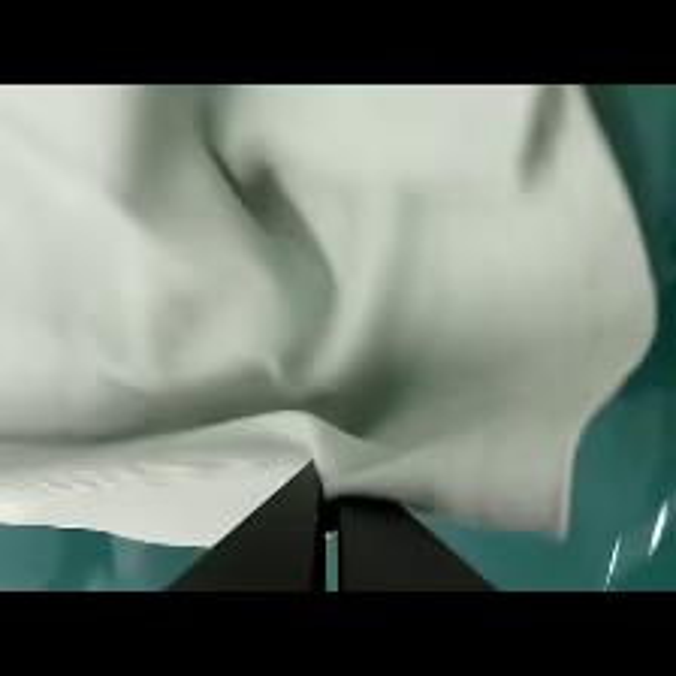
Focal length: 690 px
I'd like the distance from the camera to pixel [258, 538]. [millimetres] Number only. 121
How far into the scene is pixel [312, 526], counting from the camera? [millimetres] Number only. 129
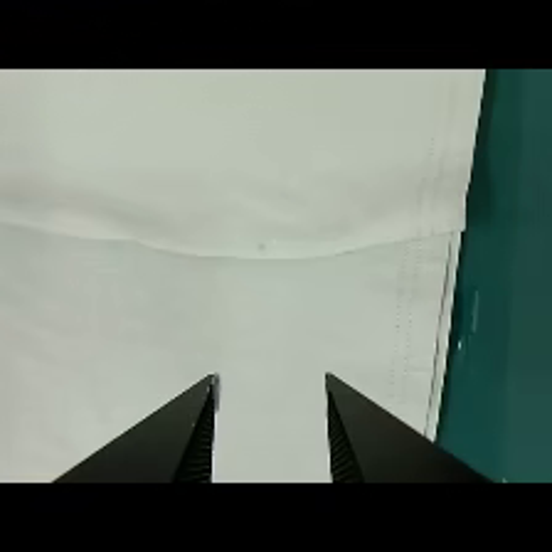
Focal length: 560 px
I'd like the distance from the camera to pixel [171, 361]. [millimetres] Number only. 363
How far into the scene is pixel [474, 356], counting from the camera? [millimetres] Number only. 314
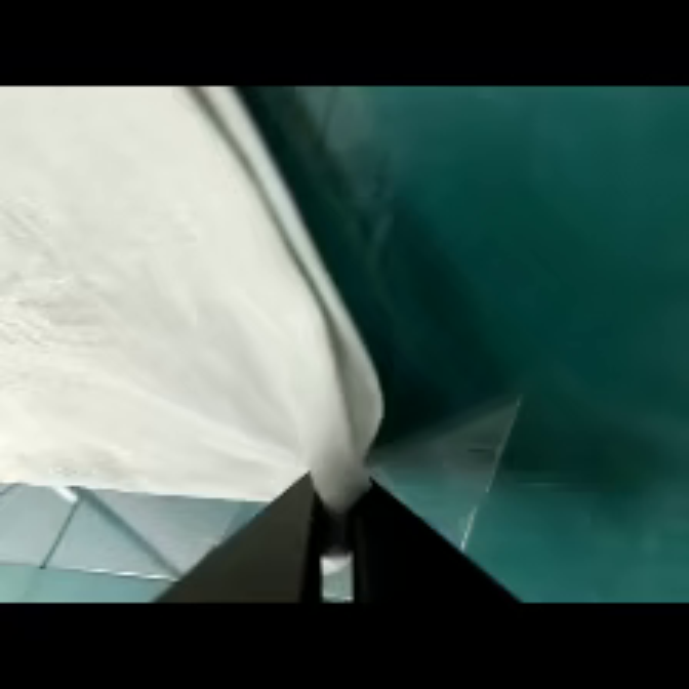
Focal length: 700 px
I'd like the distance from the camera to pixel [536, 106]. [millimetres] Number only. 121
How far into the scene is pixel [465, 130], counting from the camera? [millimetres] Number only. 127
